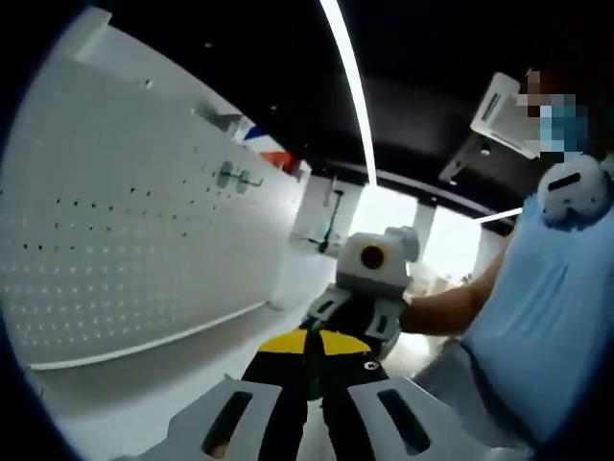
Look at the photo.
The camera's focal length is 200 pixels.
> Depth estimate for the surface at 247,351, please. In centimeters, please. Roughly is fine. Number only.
35
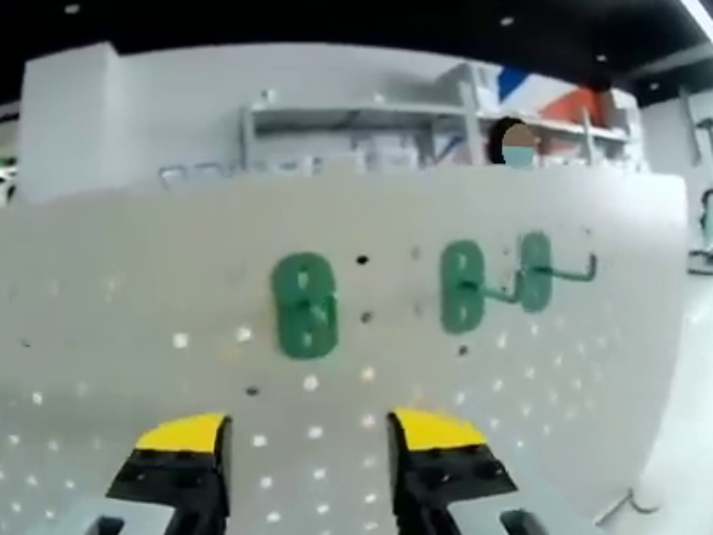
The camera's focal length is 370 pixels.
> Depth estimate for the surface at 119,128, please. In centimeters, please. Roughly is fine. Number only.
207
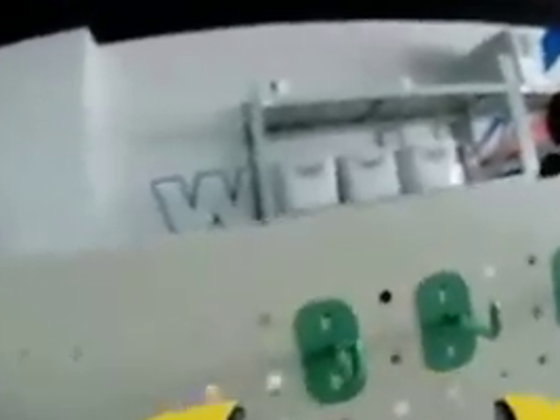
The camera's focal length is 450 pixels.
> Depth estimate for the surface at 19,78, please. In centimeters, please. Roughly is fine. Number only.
234
